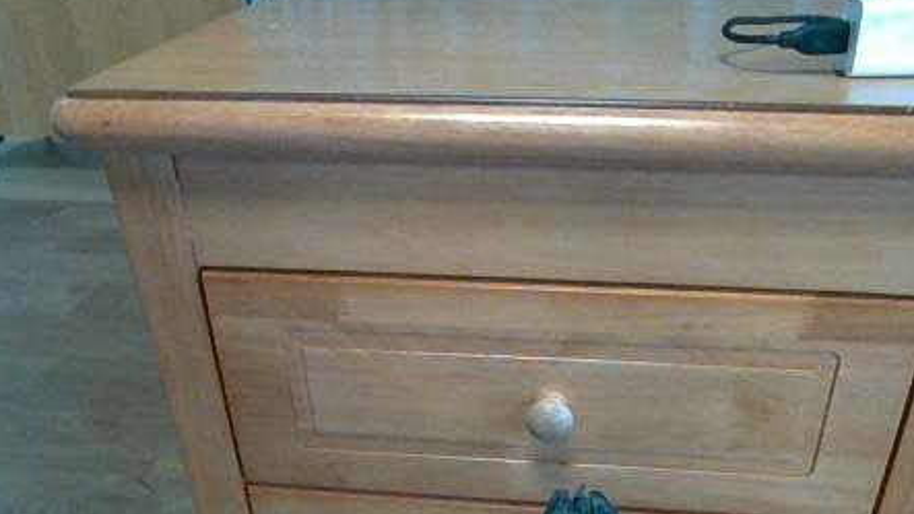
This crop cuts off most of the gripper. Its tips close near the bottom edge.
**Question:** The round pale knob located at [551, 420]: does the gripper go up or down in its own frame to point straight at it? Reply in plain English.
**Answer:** It's down.

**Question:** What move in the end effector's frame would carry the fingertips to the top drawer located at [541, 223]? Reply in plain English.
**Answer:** It's 1.6 cm to the right, 8.4 cm down and 28.7 cm forward in the gripper's frame.

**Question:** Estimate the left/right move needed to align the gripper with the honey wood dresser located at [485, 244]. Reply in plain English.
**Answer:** Should be 1.1 cm to the left.

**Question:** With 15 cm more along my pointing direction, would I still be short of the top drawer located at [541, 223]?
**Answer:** Yes.

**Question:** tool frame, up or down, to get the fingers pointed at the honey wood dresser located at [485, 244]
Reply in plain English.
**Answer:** Go down.

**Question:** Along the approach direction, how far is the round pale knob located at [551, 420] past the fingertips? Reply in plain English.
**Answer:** Looks like 27.1 cm.

